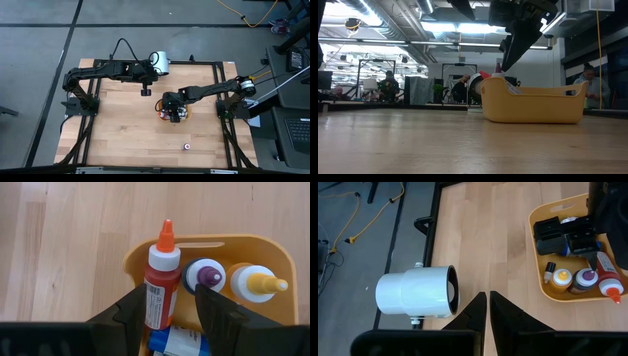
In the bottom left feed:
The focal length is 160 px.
Question: Are my finger tips less than 20 cm off from the orange-yellow tray at (271,245)?
1: Yes
2: No
Answer: 1

